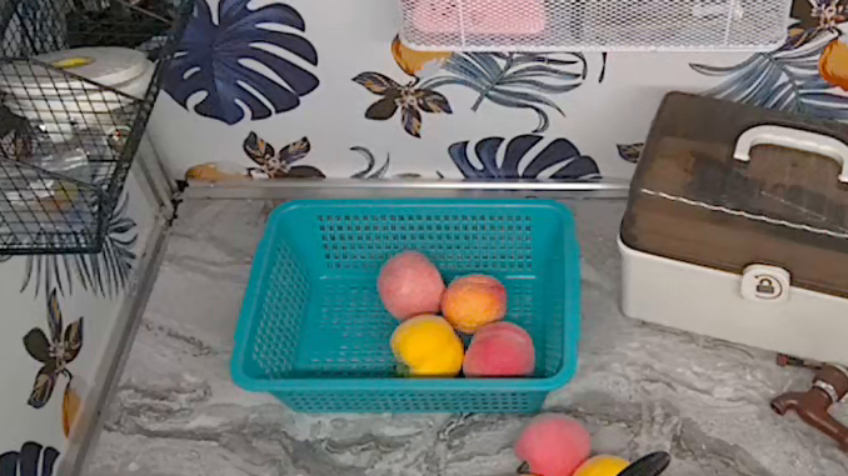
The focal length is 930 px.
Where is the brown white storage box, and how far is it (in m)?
(811, 233), 0.915 m
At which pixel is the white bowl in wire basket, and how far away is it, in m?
(69, 90), 0.811 m
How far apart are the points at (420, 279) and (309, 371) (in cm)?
16.3
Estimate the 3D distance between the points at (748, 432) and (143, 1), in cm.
77.4
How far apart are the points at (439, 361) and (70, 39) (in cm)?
49.4
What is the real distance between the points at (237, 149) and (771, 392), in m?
0.759
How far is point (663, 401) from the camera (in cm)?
104.0
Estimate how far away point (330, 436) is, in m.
1.006
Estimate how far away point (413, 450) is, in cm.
99.7
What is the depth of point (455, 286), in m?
1.070
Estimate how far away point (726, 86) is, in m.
1.150
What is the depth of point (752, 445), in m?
1.003
